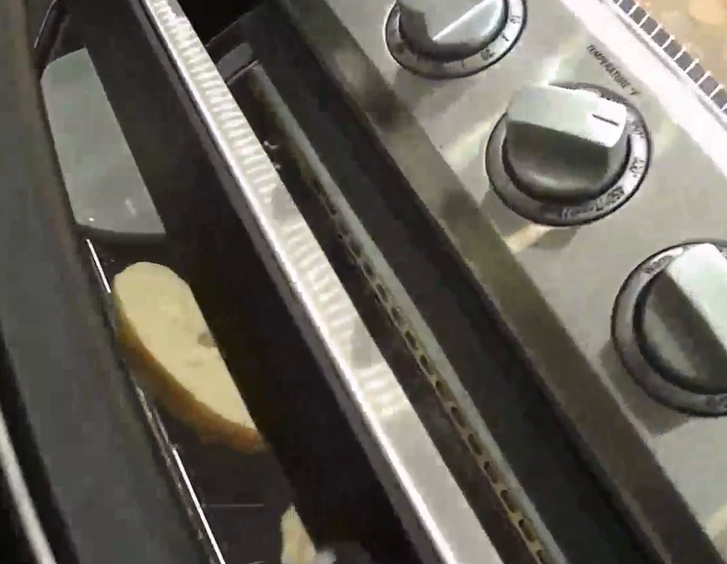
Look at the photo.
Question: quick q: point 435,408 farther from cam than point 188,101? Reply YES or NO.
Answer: YES

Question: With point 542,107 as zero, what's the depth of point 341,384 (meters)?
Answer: approx. -0.067 m

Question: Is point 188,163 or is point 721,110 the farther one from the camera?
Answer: point 721,110

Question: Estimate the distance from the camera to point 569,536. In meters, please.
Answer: approx. 0.186 m

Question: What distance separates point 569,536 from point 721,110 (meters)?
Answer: approx. 0.142 m

